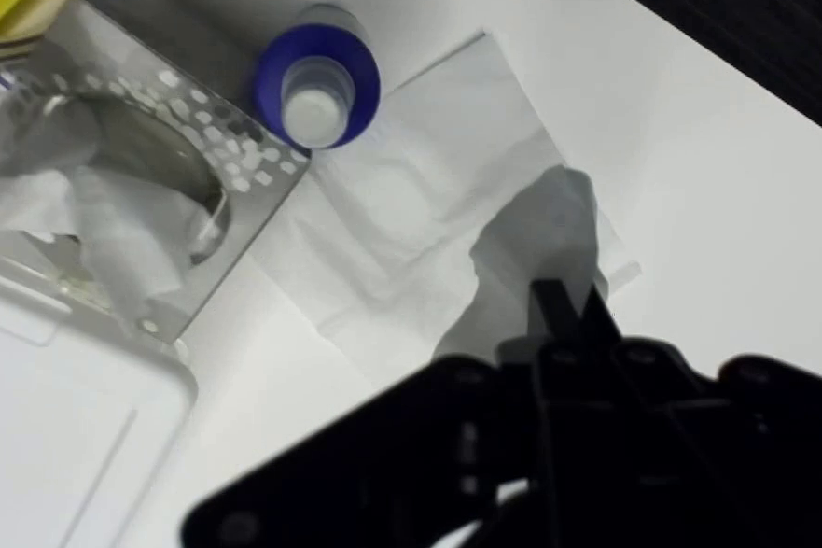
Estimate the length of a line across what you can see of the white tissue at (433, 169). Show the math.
Real size: about 21.2 cm
Edges: (321, 332), (506, 65)
Apparent size = sqrt((506 - 321)^2 + (332 - 65)^2) = 325 px
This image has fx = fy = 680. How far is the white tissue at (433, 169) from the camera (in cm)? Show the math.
Distance = focal length * real size / apparent size = 680 * 21.2 / 325 = 44.4 cm
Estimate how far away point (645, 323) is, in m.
0.507
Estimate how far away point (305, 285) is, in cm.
45.1
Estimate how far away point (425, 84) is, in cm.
41.6
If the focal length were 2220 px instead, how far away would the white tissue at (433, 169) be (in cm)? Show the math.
Distance = focal length * real size / apparent size = 2220 * 21.2 / 325 = 144.8 cm
